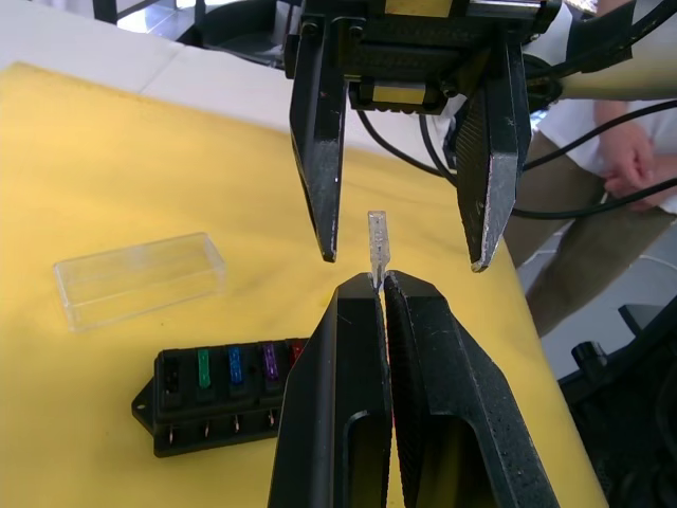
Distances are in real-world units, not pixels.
Query: Based on this photo, what's the distance between the spot at pixel column 329, row 318 and the spot at pixel column 504, row 210? Reply in plain English.
Result: About 6.0 cm apart.
Query: please estimate depth for the pale fuse @ column 379, row 246
Reply in plain English.
Result: 9.7 cm.
Query: Camera-to-fuse box @ column 217, row 396 range? Reply in plain English.
Result: About 19.9 cm.
